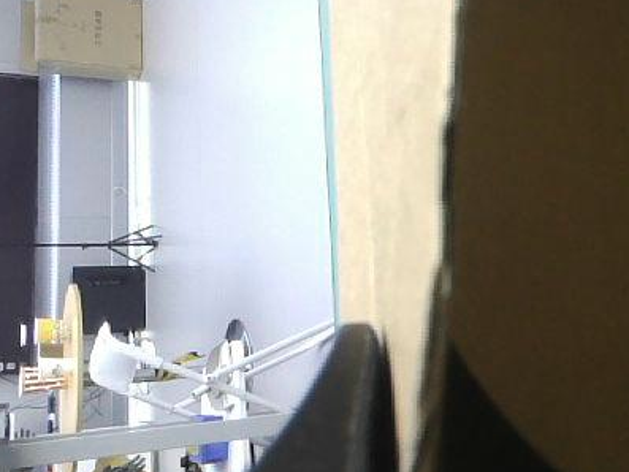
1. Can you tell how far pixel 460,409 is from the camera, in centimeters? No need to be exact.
Around 9 centimeters.
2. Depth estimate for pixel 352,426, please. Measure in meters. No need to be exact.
Around 0.09 meters.
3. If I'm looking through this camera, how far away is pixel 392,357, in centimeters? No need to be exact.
Around 10 centimeters.
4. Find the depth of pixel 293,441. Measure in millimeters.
Around 86 millimeters.
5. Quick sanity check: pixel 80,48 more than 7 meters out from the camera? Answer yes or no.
No.
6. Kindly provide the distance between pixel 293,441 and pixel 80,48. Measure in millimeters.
Around 4457 millimeters.
